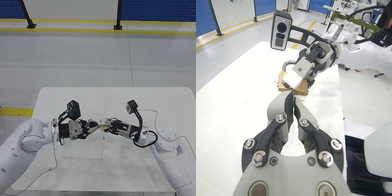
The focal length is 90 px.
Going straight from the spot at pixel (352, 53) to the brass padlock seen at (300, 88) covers 23.0 centimetres.
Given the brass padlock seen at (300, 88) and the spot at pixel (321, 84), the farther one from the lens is the spot at pixel (321, 84).
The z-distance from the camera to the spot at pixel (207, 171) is 19.9 centimetres.
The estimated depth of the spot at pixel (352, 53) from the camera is 24.8 centimetres.
